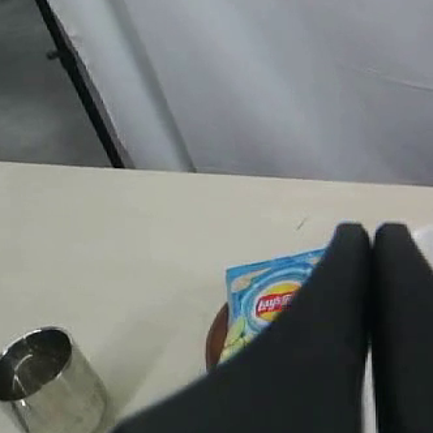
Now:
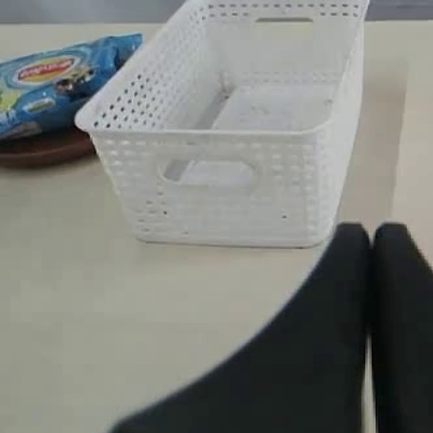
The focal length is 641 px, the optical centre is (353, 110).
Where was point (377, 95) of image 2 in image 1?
out of view
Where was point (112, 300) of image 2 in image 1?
out of view
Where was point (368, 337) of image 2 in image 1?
on the gripper
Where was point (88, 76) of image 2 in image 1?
hidden
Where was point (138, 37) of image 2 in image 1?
hidden
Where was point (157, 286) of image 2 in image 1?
out of view
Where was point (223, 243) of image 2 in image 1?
out of view
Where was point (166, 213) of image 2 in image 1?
out of view
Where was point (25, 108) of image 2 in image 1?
hidden
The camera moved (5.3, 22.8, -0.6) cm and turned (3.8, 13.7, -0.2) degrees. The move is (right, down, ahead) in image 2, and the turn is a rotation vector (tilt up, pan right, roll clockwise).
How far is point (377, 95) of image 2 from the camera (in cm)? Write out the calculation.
Match in image 1: out of view, so can't triangulate
Depth by eye ≈ 54.9 cm
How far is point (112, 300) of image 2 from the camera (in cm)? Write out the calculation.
Match in image 1: out of view, so can't triangulate
Depth by eye ≈ 36.8 cm
